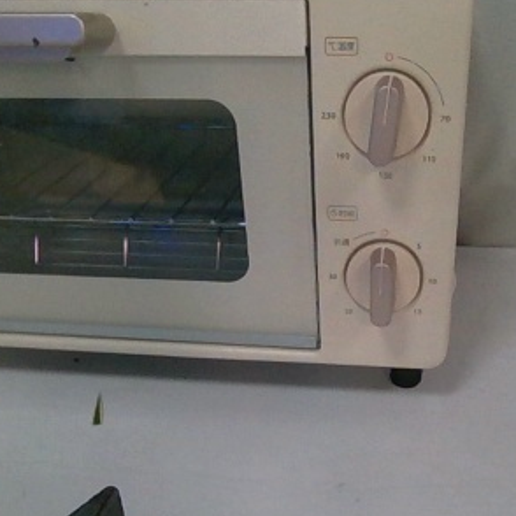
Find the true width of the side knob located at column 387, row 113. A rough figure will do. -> roughly 4 cm
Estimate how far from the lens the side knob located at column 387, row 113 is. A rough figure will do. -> roughly 28 cm
